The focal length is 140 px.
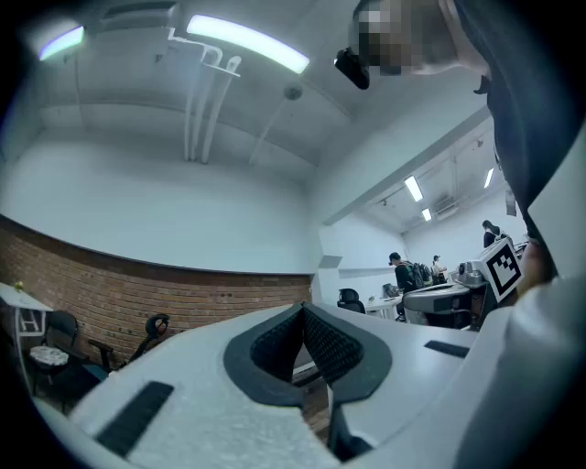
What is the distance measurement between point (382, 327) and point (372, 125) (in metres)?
2.26

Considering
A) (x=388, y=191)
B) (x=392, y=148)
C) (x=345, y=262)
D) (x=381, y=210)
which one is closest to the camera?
(x=392, y=148)

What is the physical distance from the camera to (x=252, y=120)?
4.748ft

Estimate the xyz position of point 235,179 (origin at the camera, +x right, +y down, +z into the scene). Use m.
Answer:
(-0.794, -0.745, 1.686)

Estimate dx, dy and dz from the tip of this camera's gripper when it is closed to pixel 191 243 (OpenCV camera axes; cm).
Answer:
(-97.7, 2.5, 100.7)

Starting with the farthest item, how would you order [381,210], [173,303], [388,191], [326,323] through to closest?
[381,210] > [388,191] > [173,303] > [326,323]

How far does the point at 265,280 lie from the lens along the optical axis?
1.51 m

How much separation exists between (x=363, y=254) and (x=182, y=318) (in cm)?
306.7

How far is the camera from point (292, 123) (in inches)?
64.67

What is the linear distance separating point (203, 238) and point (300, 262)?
1152 mm

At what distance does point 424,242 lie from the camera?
167.59 inches

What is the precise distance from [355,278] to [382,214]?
246.5cm

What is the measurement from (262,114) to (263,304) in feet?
7.49

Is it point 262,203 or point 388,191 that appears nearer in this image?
point 262,203

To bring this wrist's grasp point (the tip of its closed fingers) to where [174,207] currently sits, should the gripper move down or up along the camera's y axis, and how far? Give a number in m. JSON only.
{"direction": "up", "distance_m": 0.330}

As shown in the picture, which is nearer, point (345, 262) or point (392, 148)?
point (392, 148)

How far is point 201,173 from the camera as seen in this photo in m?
1.43

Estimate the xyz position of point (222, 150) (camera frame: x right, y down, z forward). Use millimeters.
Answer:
(-1052, -1226, 1693)

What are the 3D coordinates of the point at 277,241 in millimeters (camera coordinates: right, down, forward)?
(-215, 81, 1689)

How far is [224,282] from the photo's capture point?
125.9 cm

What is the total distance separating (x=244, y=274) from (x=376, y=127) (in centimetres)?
242.2

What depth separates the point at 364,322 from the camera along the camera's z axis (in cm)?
7.1

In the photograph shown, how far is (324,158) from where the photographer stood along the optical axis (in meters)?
2.10

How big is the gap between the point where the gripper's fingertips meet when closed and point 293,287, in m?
1.68

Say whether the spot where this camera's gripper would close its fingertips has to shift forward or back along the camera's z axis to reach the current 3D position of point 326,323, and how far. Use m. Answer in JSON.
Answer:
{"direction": "back", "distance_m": 0.034}

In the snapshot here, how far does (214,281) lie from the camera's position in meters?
1.21

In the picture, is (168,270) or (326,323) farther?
(168,270)
